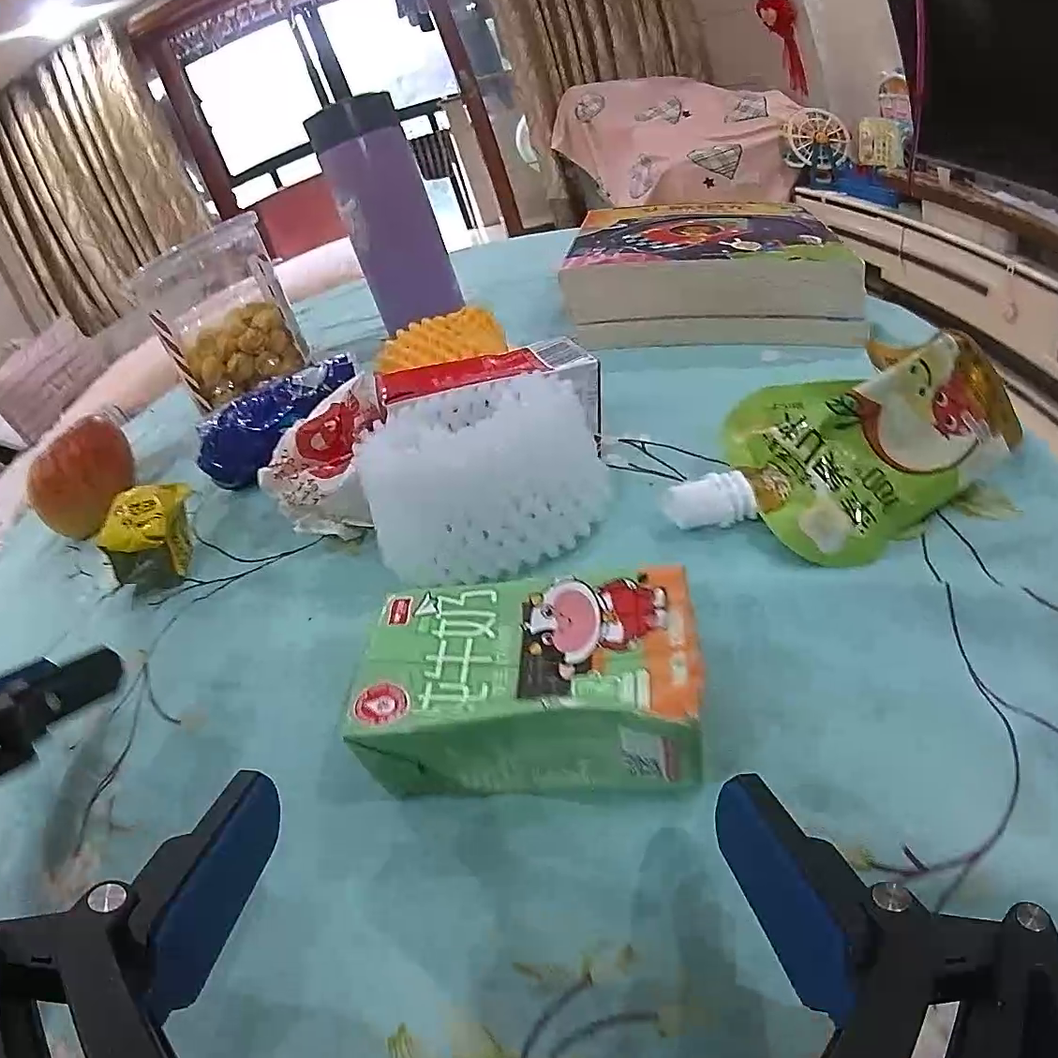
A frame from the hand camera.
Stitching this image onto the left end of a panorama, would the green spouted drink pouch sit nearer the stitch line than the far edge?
yes
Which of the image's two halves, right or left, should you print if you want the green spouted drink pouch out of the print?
left
